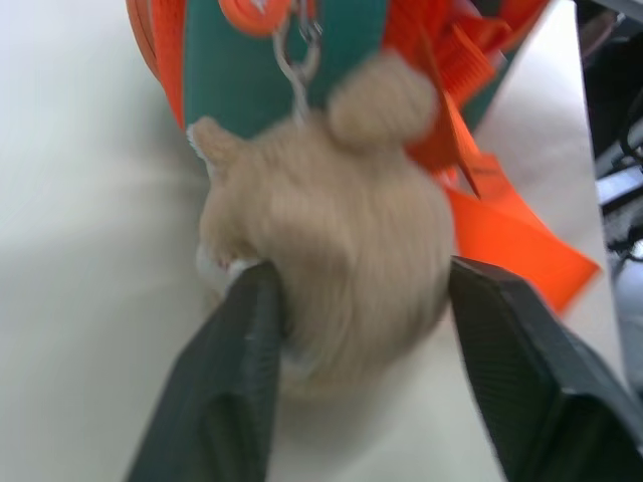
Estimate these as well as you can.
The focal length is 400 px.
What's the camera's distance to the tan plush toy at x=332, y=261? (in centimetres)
8.1 centimetres

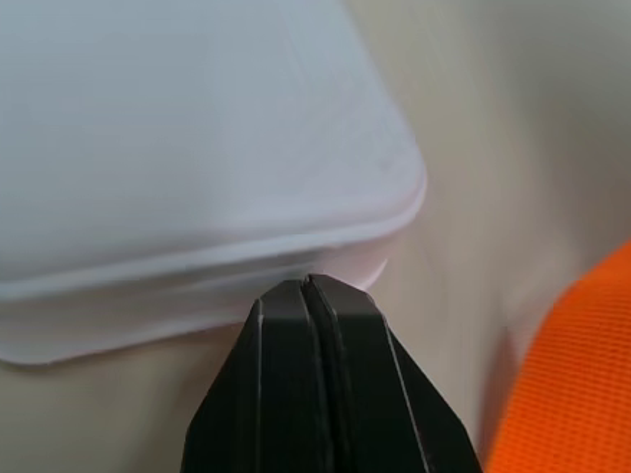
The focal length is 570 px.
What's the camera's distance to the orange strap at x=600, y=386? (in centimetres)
10.1 centimetres

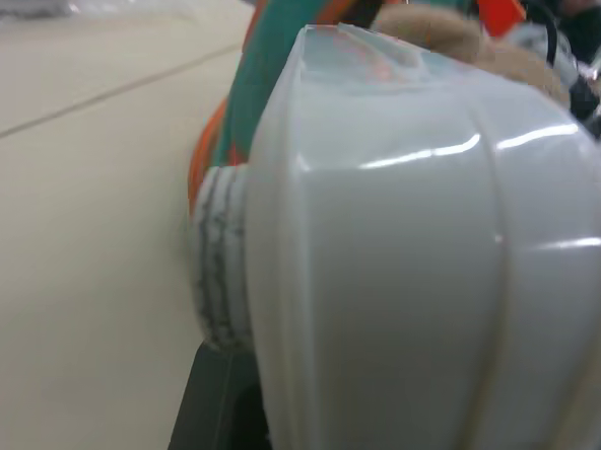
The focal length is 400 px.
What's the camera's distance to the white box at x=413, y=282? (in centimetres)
5.4 centimetres

